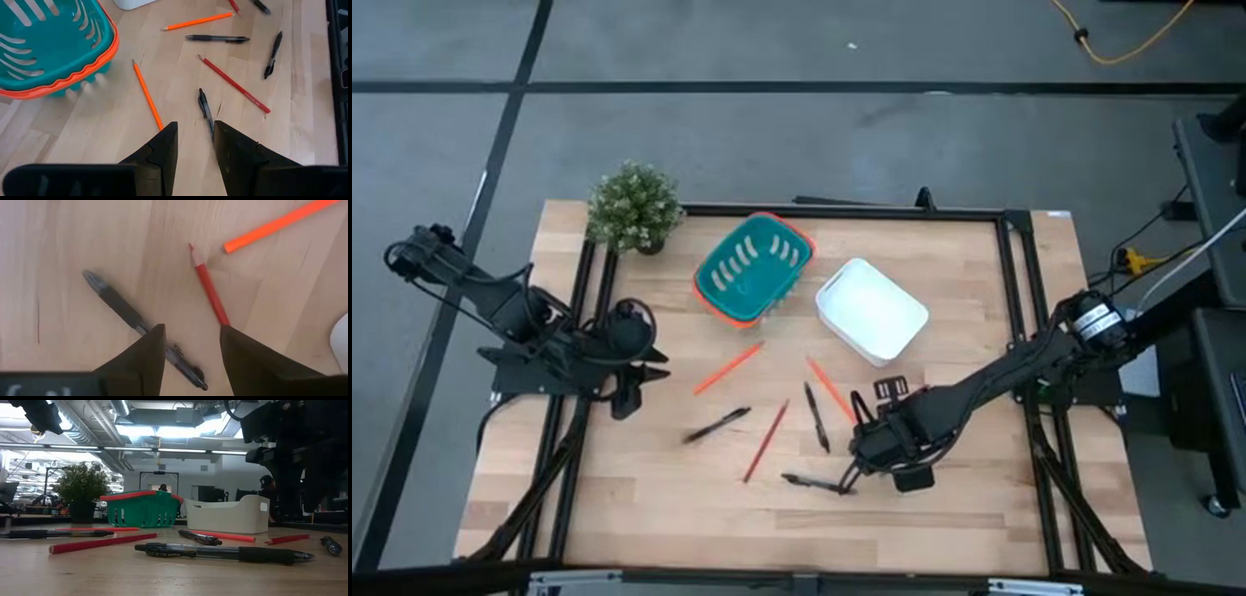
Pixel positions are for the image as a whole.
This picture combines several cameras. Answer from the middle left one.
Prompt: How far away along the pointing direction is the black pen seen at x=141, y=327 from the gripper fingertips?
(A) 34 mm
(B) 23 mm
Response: A

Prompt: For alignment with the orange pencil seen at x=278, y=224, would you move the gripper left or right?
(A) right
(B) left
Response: A

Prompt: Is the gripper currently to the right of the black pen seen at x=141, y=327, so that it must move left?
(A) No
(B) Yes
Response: B

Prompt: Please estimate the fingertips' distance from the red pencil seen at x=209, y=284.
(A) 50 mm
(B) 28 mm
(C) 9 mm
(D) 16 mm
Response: A

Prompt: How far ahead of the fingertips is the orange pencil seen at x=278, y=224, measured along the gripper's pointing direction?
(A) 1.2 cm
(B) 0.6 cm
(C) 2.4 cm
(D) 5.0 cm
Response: D

